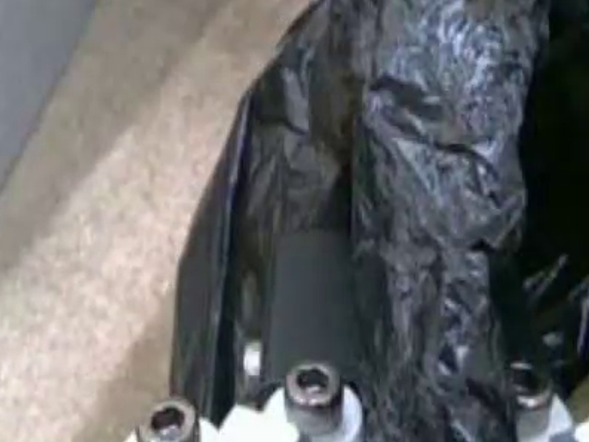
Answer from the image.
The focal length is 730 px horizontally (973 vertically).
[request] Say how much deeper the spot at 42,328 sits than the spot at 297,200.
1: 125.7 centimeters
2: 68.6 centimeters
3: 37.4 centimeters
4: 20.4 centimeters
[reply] 3
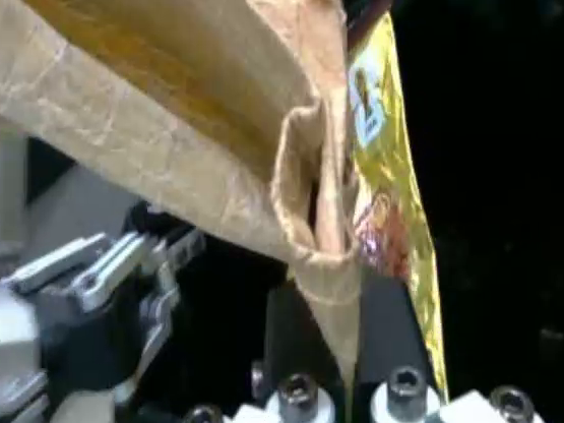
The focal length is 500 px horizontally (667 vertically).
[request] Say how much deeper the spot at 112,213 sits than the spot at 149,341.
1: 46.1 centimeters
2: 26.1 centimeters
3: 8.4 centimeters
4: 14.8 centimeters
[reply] 1
